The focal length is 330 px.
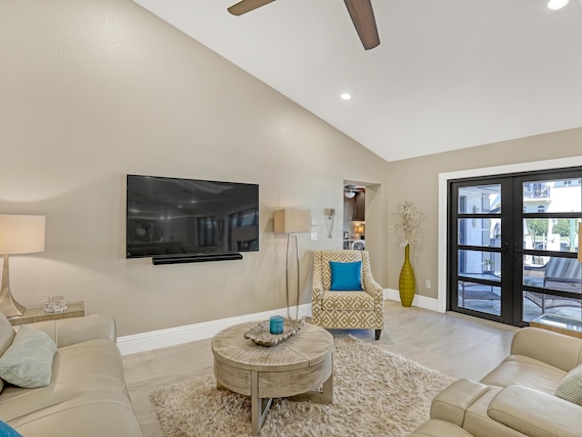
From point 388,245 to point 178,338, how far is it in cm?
359

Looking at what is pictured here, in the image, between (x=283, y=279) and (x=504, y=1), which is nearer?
(x=504, y=1)

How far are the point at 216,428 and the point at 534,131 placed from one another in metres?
4.41

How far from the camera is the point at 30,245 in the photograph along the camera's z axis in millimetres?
2534

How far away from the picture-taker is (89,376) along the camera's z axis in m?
1.74

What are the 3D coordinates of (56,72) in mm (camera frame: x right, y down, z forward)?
(-2128, -1331, 3025)

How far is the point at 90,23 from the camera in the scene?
3.18 m

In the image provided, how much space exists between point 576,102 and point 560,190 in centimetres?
103

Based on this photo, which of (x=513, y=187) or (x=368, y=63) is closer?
(x=368, y=63)

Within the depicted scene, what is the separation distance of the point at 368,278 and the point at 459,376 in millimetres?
1552

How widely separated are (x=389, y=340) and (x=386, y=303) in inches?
66.6

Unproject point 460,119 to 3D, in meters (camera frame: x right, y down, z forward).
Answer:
(2.07, -1.21, 3.97)

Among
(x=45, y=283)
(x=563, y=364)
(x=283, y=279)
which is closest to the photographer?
(x=563, y=364)

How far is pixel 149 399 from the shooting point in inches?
97.3

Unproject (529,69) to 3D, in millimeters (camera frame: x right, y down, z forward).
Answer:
(2189, -1371, 2975)

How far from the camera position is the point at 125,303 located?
10.9 ft

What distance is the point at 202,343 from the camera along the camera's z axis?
11.9 feet

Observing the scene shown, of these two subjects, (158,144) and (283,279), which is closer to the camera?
(158,144)

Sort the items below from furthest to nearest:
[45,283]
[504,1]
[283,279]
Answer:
[283,279] → [45,283] → [504,1]

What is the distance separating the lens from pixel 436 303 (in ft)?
16.1

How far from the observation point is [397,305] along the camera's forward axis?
205 inches

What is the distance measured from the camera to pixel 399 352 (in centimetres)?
333

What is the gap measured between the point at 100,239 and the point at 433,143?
4340mm
